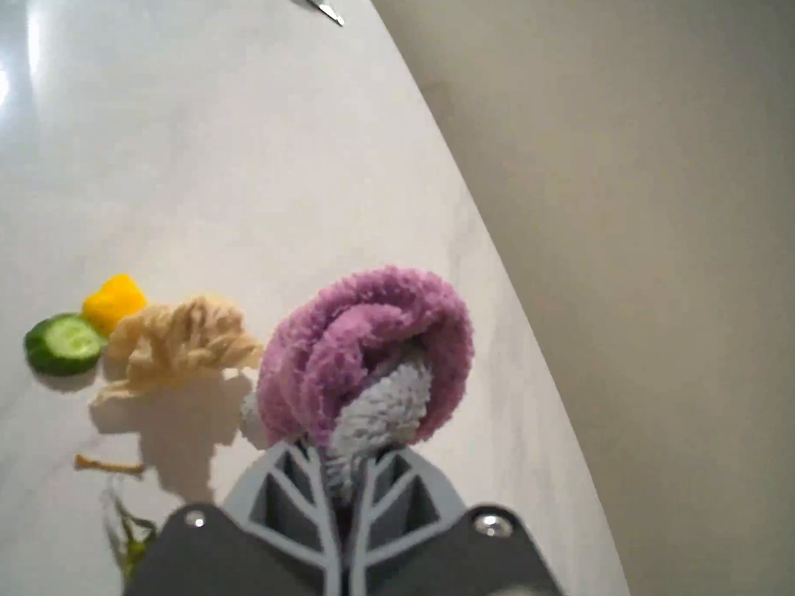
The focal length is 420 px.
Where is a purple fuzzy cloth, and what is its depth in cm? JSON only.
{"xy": [328, 351], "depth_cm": 9.6}
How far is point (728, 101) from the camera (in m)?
0.621
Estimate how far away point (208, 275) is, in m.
0.236
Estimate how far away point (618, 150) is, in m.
0.750
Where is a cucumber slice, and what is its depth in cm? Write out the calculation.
Location: (63, 345)
Edge pixels: (26, 352), (101, 337)
Apparent span = √((101 − 26)² + (352 − 337)²) = 76 px
Actual span ≈ 2.9 cm
Depth = focal length × actual span ÷ apparent span = 420 × 2.9 ÷ 76 = 16.0 cm
